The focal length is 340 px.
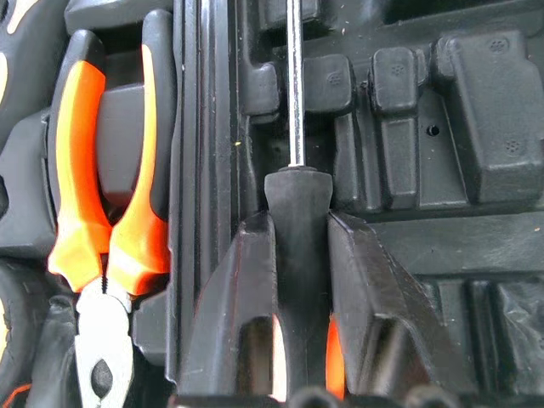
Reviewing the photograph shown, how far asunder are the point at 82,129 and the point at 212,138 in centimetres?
5.2

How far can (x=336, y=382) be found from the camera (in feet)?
0.275

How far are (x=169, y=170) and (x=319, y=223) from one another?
5.5 centimetres

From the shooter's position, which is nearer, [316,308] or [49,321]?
[316,308]

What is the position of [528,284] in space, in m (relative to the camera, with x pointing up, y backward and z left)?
(-0.023, -0.096, -0.074)

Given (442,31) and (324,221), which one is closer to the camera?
(324,221)

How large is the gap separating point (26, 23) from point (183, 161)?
102 millimetres

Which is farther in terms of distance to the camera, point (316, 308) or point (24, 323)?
point (24, 323)

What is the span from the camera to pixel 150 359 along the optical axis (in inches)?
4.12

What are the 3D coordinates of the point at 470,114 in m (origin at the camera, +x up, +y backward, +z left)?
(0.026, -0.094, -0.056)

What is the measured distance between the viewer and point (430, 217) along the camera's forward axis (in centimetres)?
10.7

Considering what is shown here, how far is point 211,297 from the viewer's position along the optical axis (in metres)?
0.063

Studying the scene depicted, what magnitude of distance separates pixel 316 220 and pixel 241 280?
0.030 meters

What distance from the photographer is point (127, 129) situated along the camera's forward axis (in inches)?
4.82

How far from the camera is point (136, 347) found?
105 millimetres

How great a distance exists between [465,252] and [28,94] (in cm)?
17.6

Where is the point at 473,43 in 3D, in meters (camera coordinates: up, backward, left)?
(0.047, -0.097, -0.059)

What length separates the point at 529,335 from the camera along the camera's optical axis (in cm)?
9.2

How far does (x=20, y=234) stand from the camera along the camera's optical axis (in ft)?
0.387

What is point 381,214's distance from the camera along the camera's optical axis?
0.354 ft

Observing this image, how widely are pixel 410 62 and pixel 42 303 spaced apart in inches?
5.87
